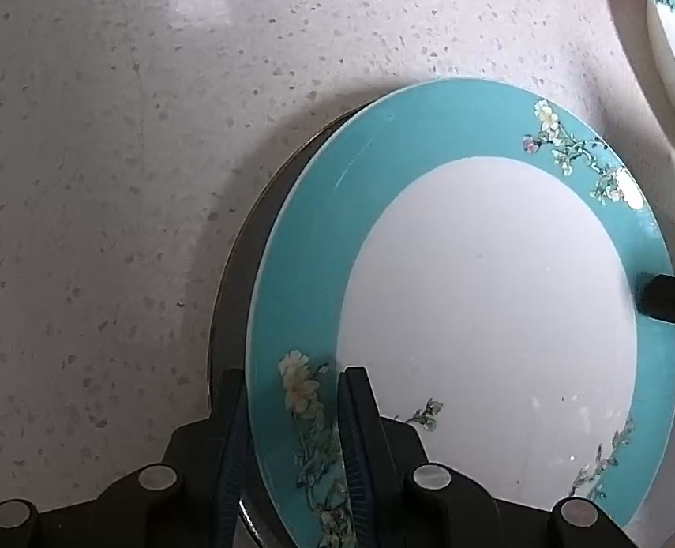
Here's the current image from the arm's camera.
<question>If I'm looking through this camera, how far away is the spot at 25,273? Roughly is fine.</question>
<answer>13 cm from the camera.</answer>
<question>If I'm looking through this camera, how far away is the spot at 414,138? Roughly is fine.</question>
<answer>17 cm from the camera.</answer>
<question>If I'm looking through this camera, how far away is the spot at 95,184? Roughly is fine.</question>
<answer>15 cm from the camera.</answer>
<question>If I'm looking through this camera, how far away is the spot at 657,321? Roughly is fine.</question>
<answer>20 cm from the camera.</answer>
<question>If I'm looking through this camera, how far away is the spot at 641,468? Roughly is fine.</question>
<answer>18 cm from the camera.</answer>
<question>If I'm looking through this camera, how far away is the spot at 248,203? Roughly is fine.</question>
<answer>16 cm from the camera.</answer>
